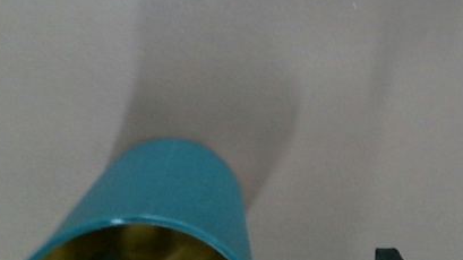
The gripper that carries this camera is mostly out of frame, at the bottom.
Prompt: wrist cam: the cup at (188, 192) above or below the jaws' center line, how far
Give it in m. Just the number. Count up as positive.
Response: 0.03

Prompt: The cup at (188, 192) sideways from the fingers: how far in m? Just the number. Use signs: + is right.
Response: -0.02

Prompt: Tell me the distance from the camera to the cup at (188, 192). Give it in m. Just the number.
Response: 0.15

